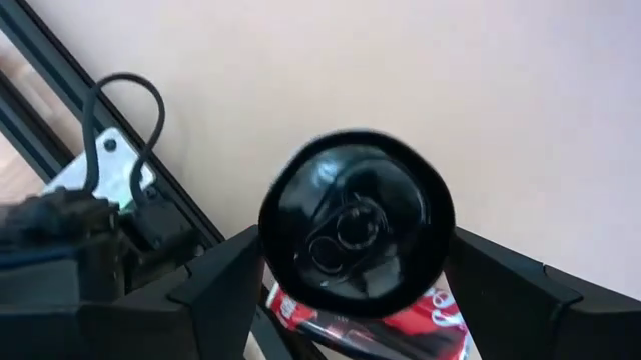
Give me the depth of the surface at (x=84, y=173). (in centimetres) Close to 21.4 centimetres.
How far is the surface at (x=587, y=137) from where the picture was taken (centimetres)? I'd estimate 22.6 centimetres.
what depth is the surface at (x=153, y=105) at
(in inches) About 8.7 inches.
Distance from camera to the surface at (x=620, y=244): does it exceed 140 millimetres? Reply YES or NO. YES
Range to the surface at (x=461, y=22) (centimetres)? The camera is 21.7 centimetres from the surface at (x=461, y=22).
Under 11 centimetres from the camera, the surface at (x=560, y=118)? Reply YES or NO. NO
